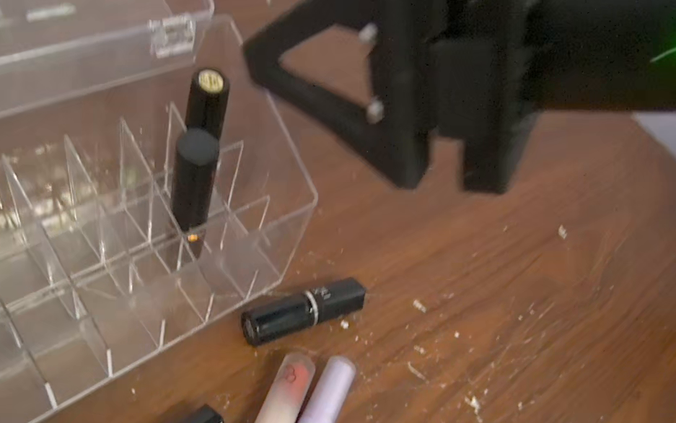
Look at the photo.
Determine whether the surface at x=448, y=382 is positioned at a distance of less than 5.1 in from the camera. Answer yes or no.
no
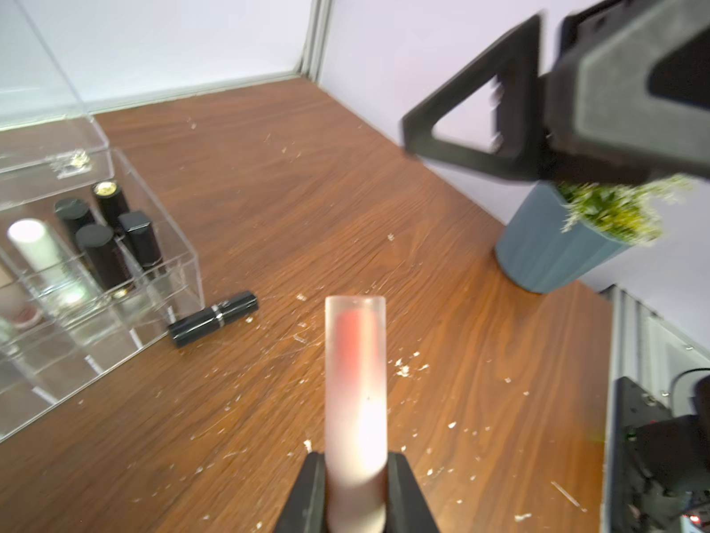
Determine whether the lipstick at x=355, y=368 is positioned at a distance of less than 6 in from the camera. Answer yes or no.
yes
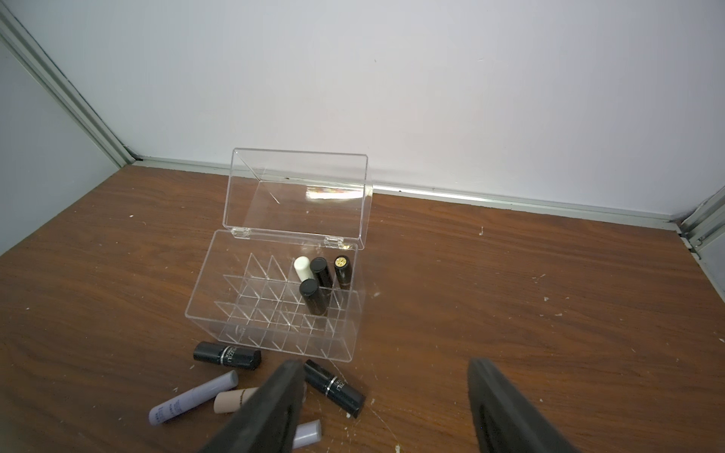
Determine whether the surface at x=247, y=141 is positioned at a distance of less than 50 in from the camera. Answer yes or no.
yes
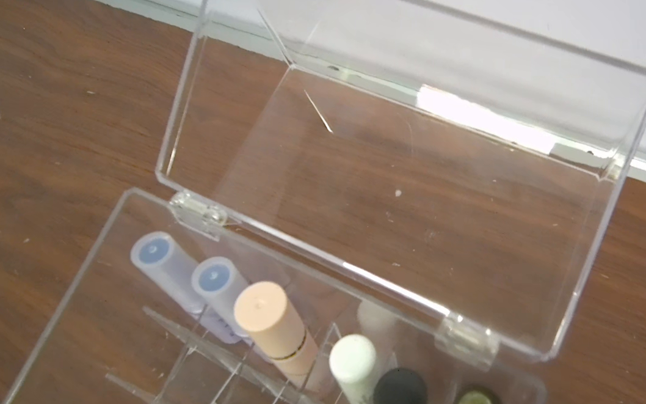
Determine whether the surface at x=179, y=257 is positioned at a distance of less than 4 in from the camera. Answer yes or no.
no
